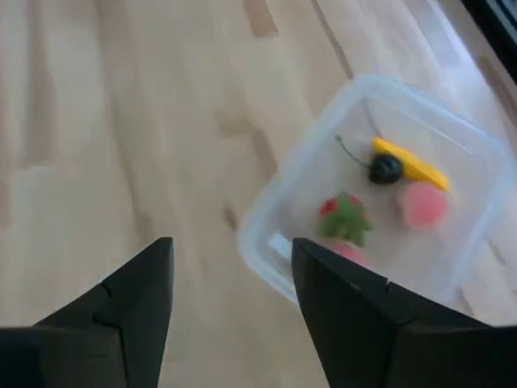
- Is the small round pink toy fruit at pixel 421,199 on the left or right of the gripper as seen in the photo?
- right
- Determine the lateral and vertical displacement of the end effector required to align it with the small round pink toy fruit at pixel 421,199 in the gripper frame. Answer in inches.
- right 5.5 in and down 1.4 in
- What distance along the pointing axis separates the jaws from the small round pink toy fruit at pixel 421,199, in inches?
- approximately 5.2 in
